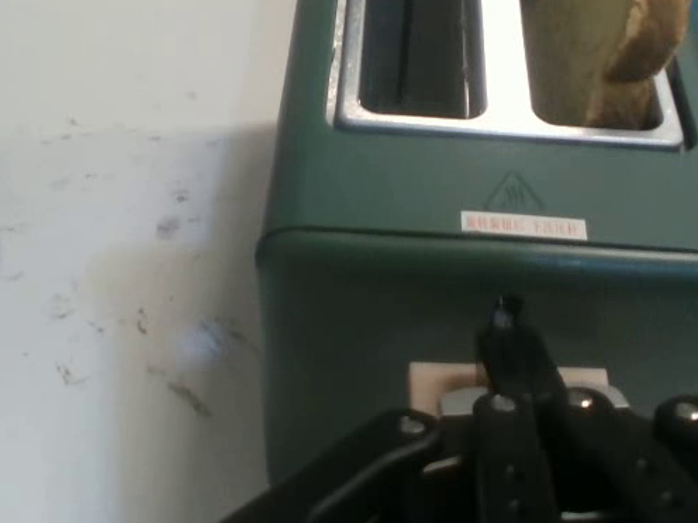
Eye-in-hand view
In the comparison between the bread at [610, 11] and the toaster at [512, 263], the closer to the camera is the toaster.
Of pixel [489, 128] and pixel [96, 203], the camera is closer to pixel [489, 128].
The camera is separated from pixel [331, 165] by 21.5 centimeters.
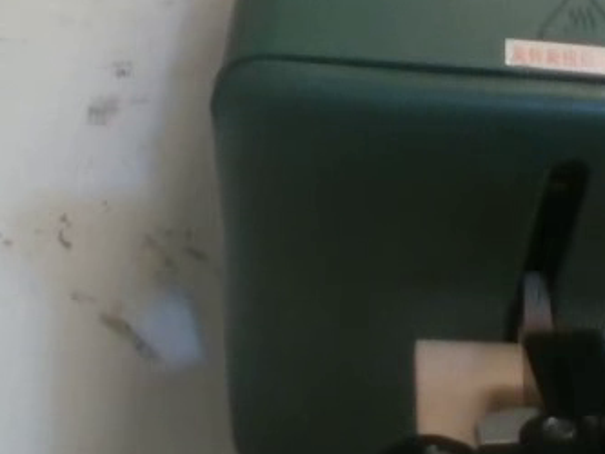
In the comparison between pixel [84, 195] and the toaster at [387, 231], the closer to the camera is the toaster at [387, 231].
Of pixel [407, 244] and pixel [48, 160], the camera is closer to pixel [407, 244].
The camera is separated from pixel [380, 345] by 24.1 centimeters.
